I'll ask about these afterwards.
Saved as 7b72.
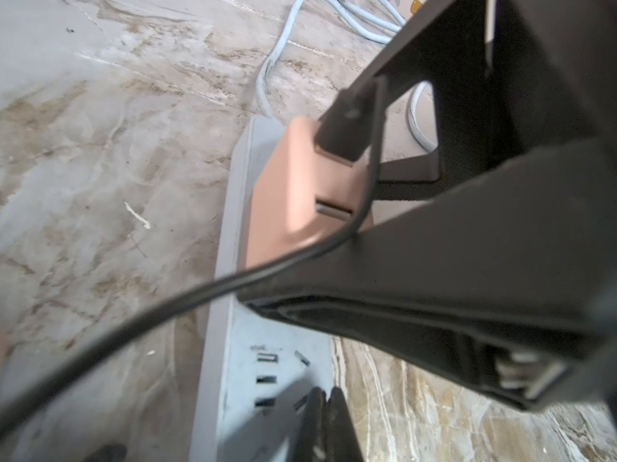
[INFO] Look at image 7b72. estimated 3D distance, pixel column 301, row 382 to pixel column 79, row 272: 10.3 cm
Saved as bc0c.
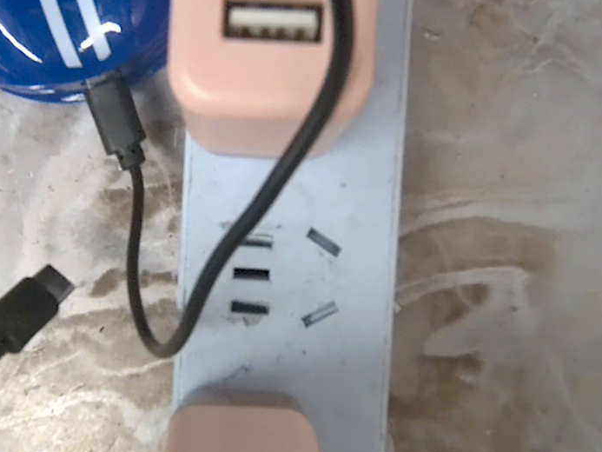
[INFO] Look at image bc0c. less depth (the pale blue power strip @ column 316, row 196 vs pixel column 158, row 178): The pale blue power strip @ column 316, row 196
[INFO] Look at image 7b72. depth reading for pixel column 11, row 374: 10.1 cm
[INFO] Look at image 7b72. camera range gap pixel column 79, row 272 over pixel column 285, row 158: 5.3 cm
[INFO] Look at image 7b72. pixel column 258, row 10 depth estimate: 29.5 cm
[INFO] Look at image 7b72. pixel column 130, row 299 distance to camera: 12.4 cm
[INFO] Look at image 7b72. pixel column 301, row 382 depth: 10.0 cm
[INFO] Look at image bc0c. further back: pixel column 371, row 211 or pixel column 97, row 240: Pixel column 97, row 240
